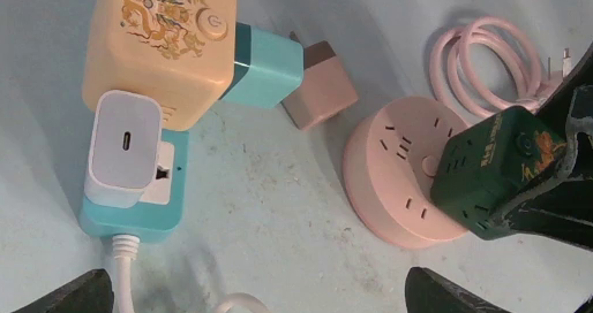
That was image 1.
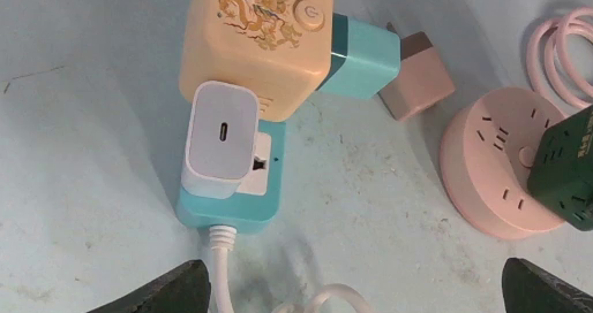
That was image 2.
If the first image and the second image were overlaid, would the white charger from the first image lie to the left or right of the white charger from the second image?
left
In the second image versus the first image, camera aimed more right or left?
left
